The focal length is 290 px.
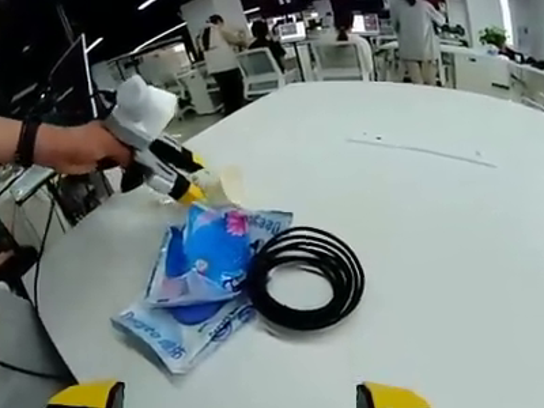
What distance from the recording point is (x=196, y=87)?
3.874 m

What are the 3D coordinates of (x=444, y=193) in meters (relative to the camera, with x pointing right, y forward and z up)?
(0.244, 0.355, 0.023)

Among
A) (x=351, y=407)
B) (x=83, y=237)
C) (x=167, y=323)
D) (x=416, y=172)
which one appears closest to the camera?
(x=351, y=407)

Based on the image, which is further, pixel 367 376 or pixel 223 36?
pixel 223 36

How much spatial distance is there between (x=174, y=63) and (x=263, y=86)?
265.1cm

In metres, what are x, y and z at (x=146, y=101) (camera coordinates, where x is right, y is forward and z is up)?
(-0.135, 0.286, 0.120)

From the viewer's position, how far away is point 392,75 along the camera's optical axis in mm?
2960

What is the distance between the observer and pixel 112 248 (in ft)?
1.342

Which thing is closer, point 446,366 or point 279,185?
point 446,366

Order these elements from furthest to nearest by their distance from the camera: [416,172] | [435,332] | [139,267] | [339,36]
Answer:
[339,36] → [416,172] → [139,267] → [435,332]

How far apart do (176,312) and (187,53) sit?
5364mm

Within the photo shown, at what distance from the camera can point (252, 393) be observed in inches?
7.44

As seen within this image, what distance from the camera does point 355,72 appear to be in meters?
2.417

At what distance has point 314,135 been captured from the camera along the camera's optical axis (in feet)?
1.972

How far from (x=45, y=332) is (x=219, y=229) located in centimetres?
32.2

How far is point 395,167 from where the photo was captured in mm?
432

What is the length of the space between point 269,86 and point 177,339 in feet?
9.843

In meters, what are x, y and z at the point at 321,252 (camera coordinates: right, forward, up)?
(0.052, 0.291, -0.049)

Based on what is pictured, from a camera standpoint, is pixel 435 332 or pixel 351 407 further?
pixel 435 332

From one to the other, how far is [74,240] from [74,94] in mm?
373

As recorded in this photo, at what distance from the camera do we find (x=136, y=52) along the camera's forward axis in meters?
4.444

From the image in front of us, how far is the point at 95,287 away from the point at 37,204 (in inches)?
57.82

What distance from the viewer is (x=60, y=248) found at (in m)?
0.462
